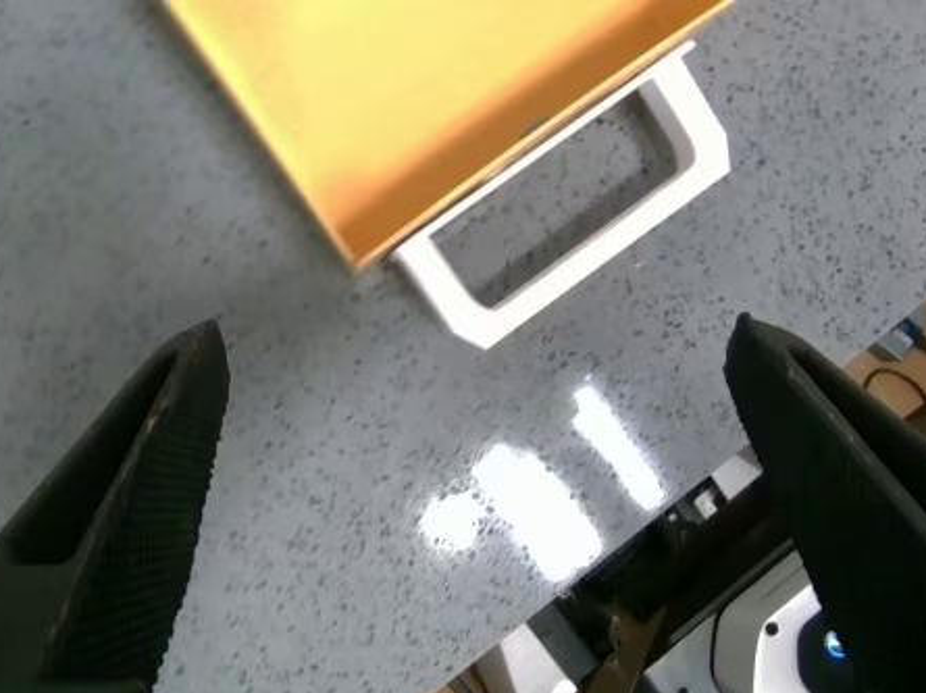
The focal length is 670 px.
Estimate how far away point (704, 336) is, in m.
0.326
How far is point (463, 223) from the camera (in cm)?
31.1
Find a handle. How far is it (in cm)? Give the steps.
Pixel: (481, 323)
Opposite edges: (432, 304), (708, 107)
Size in the image = sqrt((708 - 432)^2 + (304 - 107)^2) = 339 px
Physical size: about 14.5 cm
Distance from the camera = focal length * physical size / size in the image = 670 * 14.5 / 339 = 28.7 cm
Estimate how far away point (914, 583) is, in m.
0.074
